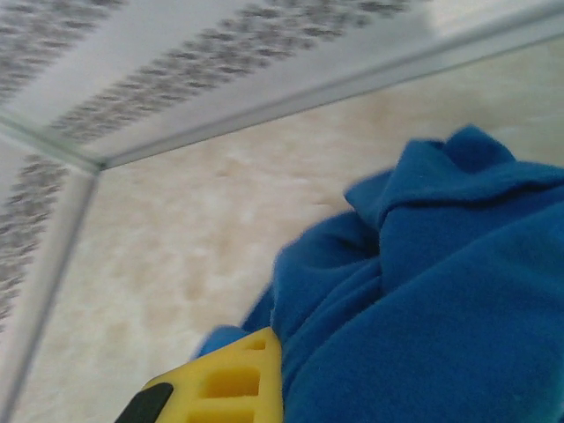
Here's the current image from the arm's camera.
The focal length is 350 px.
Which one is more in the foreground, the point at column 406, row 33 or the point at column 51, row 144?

The point at column 406, row 33.

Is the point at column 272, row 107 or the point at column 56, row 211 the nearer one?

The point at column 272, row 107.

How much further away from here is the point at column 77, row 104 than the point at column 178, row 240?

Around 99 mm.

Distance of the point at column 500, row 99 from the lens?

Around 259 mm.

